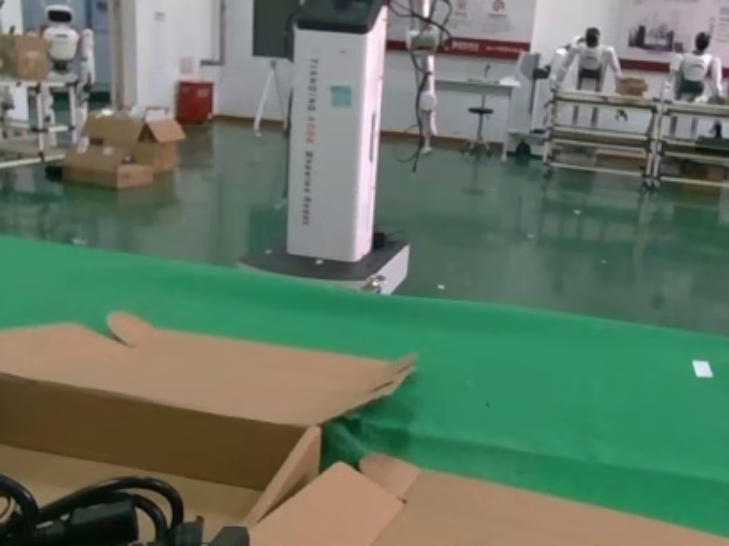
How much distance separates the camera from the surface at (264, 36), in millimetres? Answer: Approx. 6726 millimetres.
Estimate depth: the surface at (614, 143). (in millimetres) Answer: Approx. 5885 millimetres.
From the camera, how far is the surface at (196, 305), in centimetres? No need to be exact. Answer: Approx. 80 centimetres.
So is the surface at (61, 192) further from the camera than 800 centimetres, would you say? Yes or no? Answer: No.
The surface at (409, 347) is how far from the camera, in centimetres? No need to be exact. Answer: Approx. 70 centimetres.
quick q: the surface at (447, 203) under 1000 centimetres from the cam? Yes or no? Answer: Yes.
